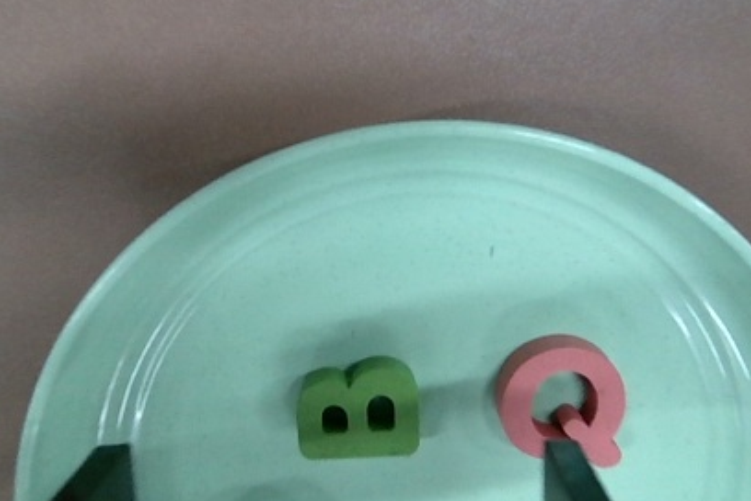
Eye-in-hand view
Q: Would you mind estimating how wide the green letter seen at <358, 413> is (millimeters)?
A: 30 millimeters
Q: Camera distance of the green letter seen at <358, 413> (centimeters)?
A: 17.8 centimeters
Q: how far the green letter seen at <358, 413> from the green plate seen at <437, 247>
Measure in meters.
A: 0.046 meters
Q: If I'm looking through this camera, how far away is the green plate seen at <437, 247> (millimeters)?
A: 177 millimeters
